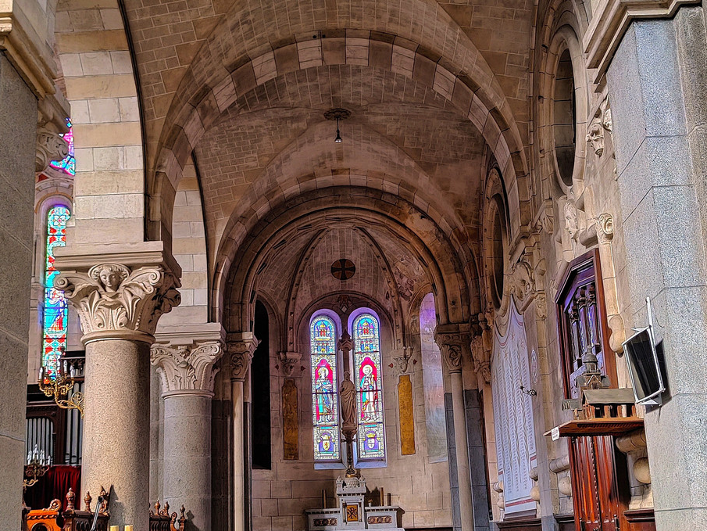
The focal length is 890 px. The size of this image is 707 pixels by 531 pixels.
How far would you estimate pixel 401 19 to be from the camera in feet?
34.3

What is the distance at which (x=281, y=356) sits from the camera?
812 inches

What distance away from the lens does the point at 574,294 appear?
785cm

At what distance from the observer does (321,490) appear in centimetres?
2011

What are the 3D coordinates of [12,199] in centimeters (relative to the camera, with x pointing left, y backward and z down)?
(186, -487, -36)

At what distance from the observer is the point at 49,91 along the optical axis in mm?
5408

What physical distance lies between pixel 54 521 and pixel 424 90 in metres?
8.00

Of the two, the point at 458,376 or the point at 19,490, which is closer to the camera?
the point at 19,490

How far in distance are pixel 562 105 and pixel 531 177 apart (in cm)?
95

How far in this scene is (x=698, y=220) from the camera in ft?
14.4

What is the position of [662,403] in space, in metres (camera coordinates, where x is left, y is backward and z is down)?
(-1.51, -4.39, 0.68)

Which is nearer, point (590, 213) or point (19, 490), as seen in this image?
point (19, 490)

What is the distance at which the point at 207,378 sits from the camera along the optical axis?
13.0 metres

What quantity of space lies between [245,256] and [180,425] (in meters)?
3.67

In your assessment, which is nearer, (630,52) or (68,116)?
(630,52)

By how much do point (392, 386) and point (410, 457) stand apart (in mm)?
1762

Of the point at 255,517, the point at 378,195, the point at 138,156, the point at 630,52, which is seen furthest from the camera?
the point at 255,517

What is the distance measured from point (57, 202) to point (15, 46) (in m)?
13.7

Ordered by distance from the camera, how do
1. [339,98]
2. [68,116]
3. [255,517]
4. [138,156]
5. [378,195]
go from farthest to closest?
1. [255,517]
2. [378,195]
3. [339,98]
4. [138,156]
5. [68,116]

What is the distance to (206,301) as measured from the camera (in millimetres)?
13314

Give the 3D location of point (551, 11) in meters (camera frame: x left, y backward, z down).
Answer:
(-1.92, -8.67, -2.46)

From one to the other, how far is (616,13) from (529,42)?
5139 mm

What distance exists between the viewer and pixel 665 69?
4.56m
